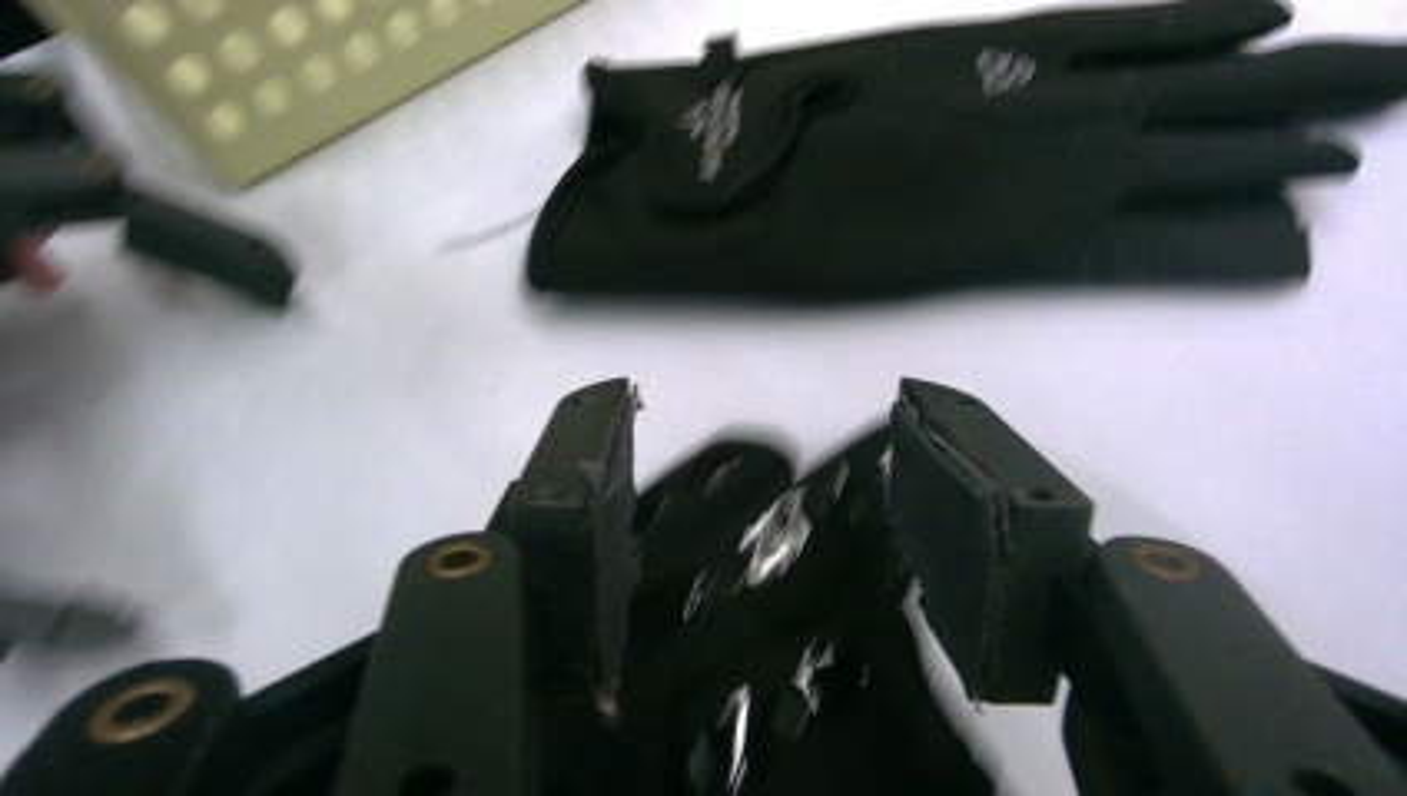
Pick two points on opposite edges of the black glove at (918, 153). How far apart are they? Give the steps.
Physical span ~ 17.7 cm
Opposite edges: (571, 168), (1307, 137)
Apparent span = sqrt((1307 - 571)**2 + (168 - 137)**2) = 737 px
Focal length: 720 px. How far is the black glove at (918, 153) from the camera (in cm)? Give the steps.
Depth = focal length * physical span / apparent span = 720 * 17.7 / 737 = 17.3 cm
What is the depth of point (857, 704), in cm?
10.8
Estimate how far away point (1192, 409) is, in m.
0.15
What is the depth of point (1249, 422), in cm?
15.1
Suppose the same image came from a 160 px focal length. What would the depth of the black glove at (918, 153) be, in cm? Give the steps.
Depth = focal length * physical span / apparent span = 160 * 17.7 / 737 = 3.8 cm
